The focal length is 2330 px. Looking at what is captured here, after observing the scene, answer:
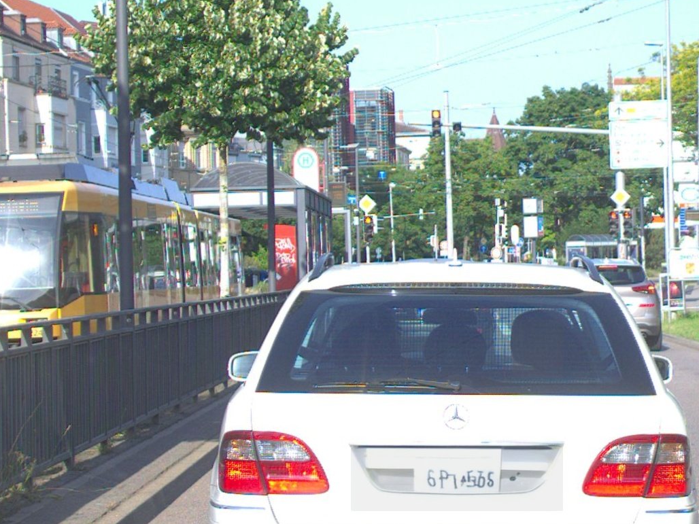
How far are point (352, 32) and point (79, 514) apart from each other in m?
18.4

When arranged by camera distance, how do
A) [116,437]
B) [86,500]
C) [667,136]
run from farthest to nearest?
[667,136] → [116,437] → [86,500]

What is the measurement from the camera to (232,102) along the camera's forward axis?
94.5ft

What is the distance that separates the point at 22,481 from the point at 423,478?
4.38m

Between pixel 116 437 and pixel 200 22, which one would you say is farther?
pixel 200 22

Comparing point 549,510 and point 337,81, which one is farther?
point 337,81

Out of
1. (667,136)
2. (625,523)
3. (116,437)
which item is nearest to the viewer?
(625,523)

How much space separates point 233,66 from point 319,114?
1323 millimetres

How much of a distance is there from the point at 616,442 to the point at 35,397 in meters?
5.91

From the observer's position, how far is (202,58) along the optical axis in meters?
29.2

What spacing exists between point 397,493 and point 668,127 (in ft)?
199

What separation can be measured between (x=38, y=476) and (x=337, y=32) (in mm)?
17738

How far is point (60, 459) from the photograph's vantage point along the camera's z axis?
13.6 m

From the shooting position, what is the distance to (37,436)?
12828 mm

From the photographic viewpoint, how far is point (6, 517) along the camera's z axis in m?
11.5

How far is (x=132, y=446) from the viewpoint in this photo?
53.4ft

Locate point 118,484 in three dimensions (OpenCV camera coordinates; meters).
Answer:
(-1.39, 1.33, 14.02)

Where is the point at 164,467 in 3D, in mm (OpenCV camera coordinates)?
(-1197, 1324, 15109)

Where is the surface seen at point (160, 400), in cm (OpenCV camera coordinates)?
(-145, 106, 1797)

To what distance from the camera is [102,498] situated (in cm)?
1325

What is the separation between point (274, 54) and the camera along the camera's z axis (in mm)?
28920

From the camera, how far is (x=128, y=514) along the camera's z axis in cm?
1245

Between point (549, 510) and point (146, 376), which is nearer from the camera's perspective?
point (549, 510)
